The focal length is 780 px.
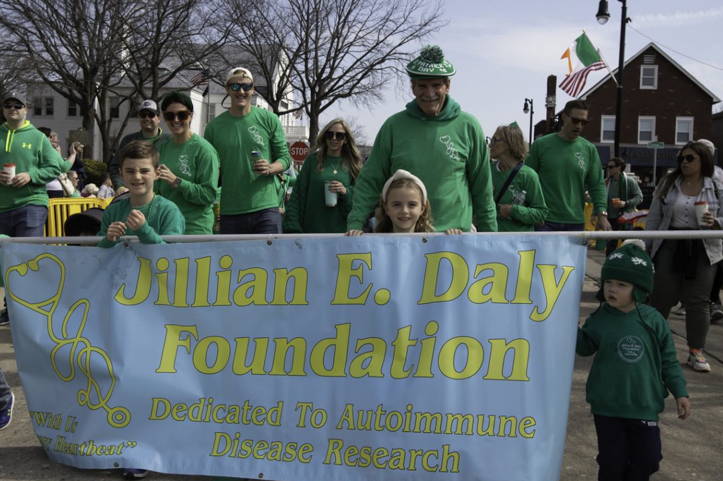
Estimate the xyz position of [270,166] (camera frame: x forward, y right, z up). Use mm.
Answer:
(5851, -690, 556)

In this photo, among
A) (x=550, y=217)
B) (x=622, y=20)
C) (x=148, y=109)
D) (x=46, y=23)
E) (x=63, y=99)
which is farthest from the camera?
(x=63, y=99)

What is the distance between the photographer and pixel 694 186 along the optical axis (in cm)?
655

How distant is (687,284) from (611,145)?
45.7 m

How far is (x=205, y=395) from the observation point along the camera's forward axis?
371cm

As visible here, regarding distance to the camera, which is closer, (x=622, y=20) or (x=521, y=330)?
(x=521, y=330)

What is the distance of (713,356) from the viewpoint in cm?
704

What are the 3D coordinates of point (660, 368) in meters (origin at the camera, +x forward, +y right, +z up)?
(3.49, 1.30, -0.55)

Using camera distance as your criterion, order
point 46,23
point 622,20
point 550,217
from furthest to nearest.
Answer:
point 46,23, point 622,20, point 550,217

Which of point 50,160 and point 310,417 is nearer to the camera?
point 310,417

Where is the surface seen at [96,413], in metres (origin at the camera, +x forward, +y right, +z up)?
(3.78, -1.29, -0.84)

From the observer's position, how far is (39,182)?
667 cm

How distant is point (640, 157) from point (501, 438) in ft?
167

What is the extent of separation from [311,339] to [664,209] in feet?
13.8

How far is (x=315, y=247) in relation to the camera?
3693mm

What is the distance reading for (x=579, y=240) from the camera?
357 centimetres

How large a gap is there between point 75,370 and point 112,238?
69 cm

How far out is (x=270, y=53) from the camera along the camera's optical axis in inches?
1484

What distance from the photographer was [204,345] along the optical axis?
3745 mm

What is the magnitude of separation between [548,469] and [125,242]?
2252 mm

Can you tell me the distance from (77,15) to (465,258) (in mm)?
34025

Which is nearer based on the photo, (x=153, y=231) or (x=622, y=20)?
(x=153, y=231)

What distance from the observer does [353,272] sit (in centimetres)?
362
